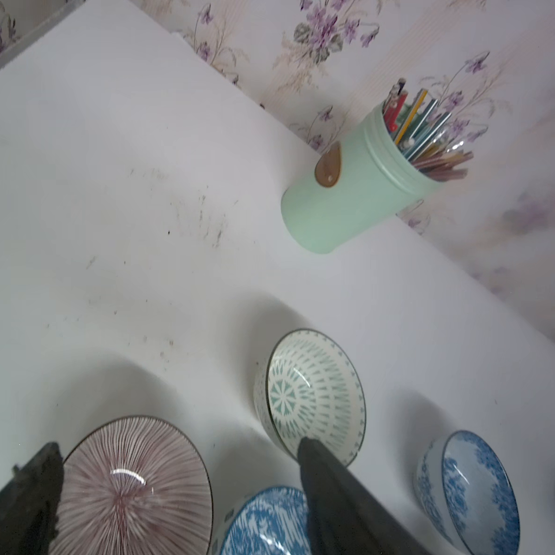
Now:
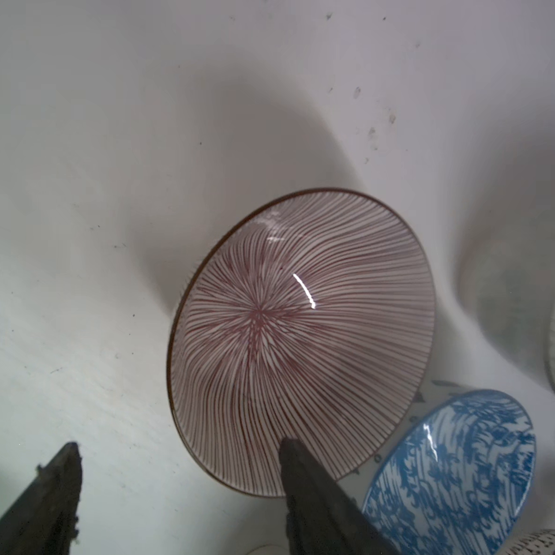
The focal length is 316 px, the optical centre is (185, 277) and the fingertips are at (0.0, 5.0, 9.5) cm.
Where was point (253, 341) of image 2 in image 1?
[121, 522]
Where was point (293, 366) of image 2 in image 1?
[153, 528]
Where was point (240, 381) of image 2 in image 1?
out of view
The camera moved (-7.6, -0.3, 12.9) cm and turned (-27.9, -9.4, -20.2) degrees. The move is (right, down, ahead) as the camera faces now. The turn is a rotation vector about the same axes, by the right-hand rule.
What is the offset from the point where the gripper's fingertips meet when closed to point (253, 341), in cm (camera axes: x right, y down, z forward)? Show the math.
Same point in image 1: (121, 522)
Lens distortion: small
Corrected for the turn = (121, 522) rotated by (27.9, 9.4, 20.2) degrees = (141, 311)
Disparity in x = 141 - 253 = -112 px
Pixels from centre = 141 - 185 = -44 px
Depth = (focal length * move right - pixels from centre * move ahead) / disparity = (316 * (-7.6) - (-44) * 12.9) / (-112) = (-2401.6 - (-567.6)) / (-112) = -1834 / (-112) = 16.4 cm
Right of the camera: about 3.5 cm
Down from the camera: about 3.1 cm
Offset = (right, down, depth) - fingertips = (3.5, 3.1, 16.4) - (0.0, 5.0, 9.5) = (3.5, -1.9, 6.9) cm
Is that point where the fingertips would close? no
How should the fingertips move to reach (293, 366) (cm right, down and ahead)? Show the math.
Same point in image 1: (153, 528)
Lens distortion: small
Corrected for the turn = (153, 528) rotated by (27.9, 9.4, 20.2) degrees = (163, 324)
Disparity in x = 163 - 293 = -130 px
Pixels from centre = 163 - 185 = -22 px
Depth = (focal length * move right - pixels from centre * move ahead) / disparity = (316 * (-7.6) - (-22) * 12.9) / (-130) = (-2401.6 - (-283.8)) / (-130) = -2117.8 / (-130) = 16.3 cm
Right of the camera: about 5.6 cm
Down from the camera: about 4.3 cm
Offset = (right, down, depth) - fingertips = (5.6, 4.3, 16.3) - (0.0, 5.0, 9.5) = (5.6, -0.7, 6.8) cm
Is that point where the fingertips would close? no
